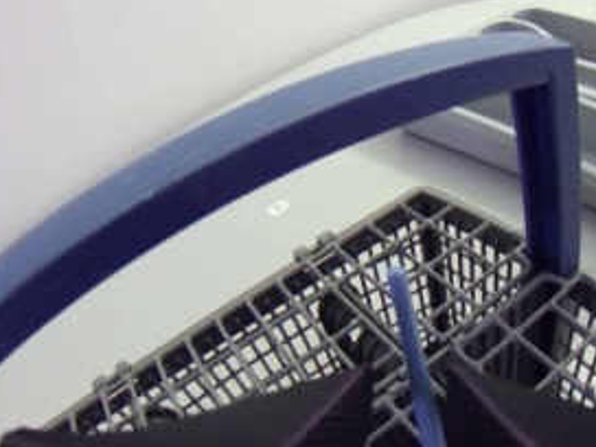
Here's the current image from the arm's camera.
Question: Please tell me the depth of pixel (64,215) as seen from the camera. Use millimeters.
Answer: 81 millimeters from the camera.

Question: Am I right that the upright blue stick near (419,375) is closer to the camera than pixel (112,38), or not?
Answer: yes

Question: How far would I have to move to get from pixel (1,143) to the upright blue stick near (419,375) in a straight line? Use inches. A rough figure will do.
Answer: ~23 inches

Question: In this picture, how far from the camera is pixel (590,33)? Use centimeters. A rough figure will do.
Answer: 48 centimeters.

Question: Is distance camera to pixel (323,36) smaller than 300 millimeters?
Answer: no

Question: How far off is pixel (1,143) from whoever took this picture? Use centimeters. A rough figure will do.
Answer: Pixel (1,143) sits about 52 centimeters away.

